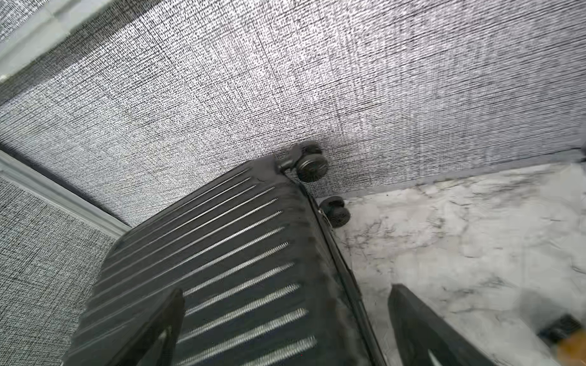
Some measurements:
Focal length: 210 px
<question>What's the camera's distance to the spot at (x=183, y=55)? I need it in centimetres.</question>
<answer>31.5</answer>
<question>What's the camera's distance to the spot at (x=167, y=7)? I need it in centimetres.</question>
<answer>27.2</answer>
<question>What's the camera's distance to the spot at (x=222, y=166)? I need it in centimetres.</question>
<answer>48.0</answer>
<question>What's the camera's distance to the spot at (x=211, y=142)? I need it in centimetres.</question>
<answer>43.6</answer>
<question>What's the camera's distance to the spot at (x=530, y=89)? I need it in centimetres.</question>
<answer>30.9</answer>
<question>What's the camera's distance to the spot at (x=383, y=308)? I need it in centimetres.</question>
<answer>35.0</answer>
